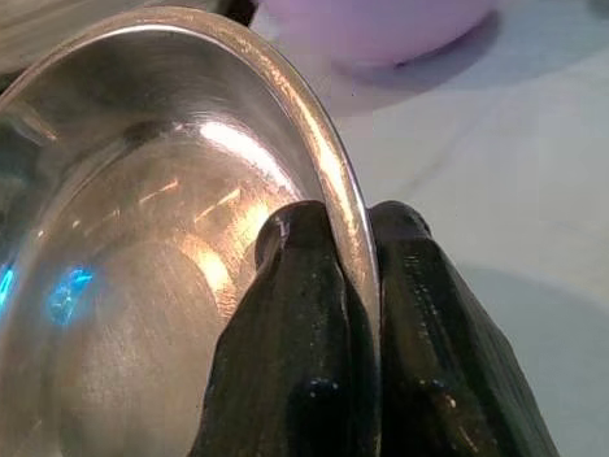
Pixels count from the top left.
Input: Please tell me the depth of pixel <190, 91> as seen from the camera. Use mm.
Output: Somewhere near 132 millimetres.
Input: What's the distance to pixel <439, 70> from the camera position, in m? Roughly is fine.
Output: I'd say 0.24 metres.
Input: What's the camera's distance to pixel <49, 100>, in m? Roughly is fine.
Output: That's 0.15 metres.
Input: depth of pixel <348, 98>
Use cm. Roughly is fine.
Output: That's 25 centimetres.
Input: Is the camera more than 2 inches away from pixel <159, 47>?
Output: yes
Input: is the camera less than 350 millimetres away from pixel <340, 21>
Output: yes
